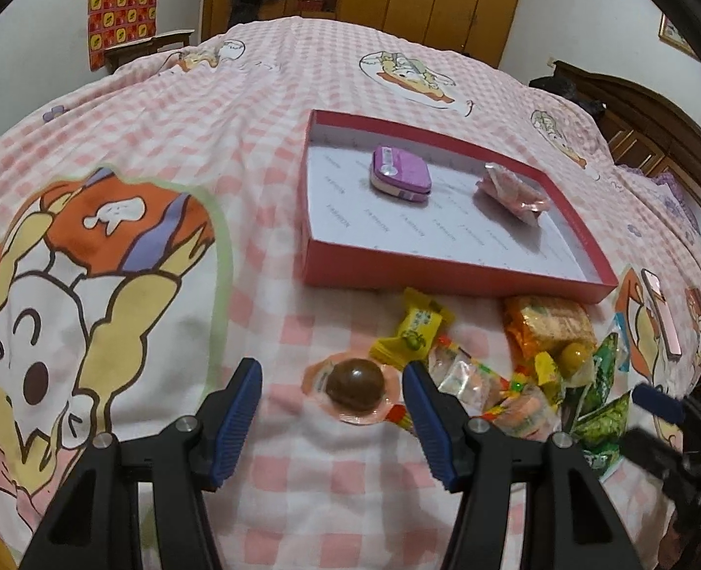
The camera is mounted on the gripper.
<question>Distance of the pink wrapped snack seen at [514, 196] from the lens? Answer in a sentence.</question>
<answer>It's about 22.4 cm away.</answer>
<question>What is the true 3D distance from the pink wrapped snack seen at [514, 196] to the pink checked bedspread seen at [155, 159]? Tell me briefly.</question>
<answer>~30.4 cm</answer>
<question>Estimate the distance that separates the orange cracker pack seen at [546, 328] and the purple tin seen at [402, 174]. Tell me briefly.</question>
<answer>About 15.0 cm.</answer>
<question>Estimate the true distance between the red tray seen at [441, 274] and the yellow candy seen at [414, 328]. Tell me briefly.</question>
<answer>Just about 3.3 cm.</answer>
